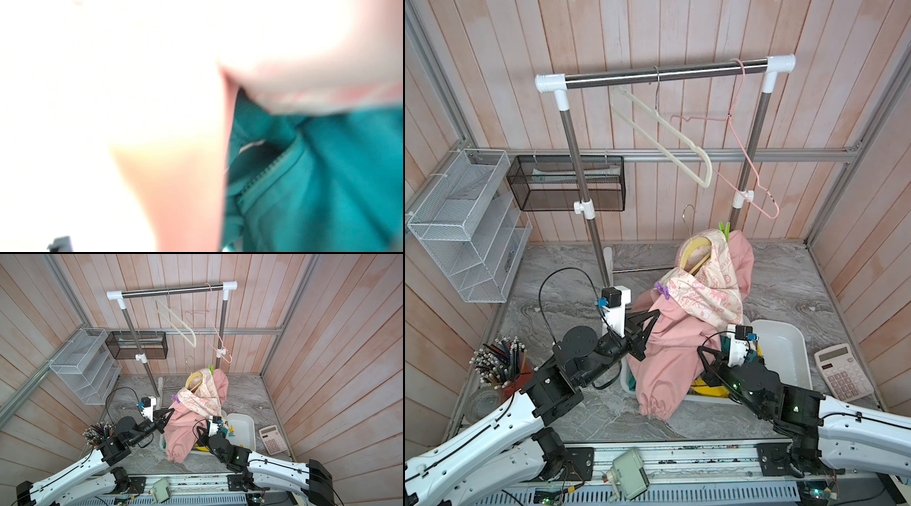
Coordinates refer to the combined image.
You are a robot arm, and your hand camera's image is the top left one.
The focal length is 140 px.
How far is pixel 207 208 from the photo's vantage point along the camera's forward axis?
8.3 centimetres

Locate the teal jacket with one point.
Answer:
(327, 174)

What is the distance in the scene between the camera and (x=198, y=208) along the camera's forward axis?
0.08m

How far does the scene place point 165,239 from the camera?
3.08 inches
